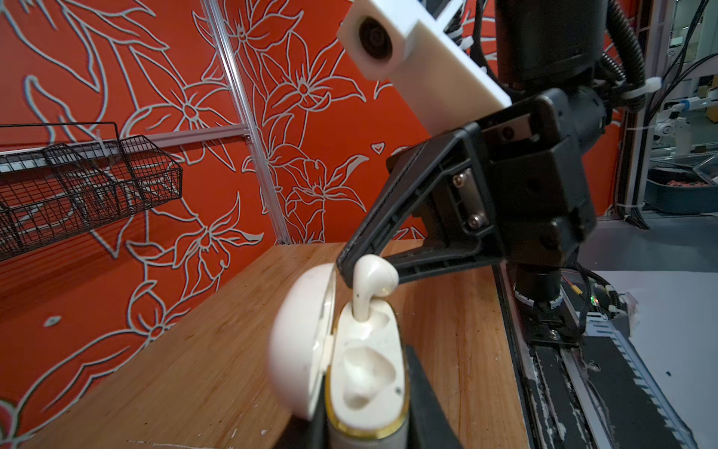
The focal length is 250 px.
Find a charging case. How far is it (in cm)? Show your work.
Pixel: (355, 353)
Edge pixels: (267, 355), (403, 355)
Size in the image = 403 − 267 = 136 px
Real size ≈ 3.7 cm
Distance from the camera = focal length × real size / size in the image = 250 × 3.7 / 136 = 6.8 cm
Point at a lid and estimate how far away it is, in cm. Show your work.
Pixel: (300, 332)
Edge pixels: (270, 334), (325, 342)
Size in the image = √((325 − 270)² + (342 − 334)²) = 56 px
Real size ≈ 1.5 cm
Distance from the camera = focal length × real size / size in the image = 250 × 1.5 / 56 = 6.7 cm
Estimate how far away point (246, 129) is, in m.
0.856
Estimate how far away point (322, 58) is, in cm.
72.2
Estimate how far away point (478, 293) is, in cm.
46.9
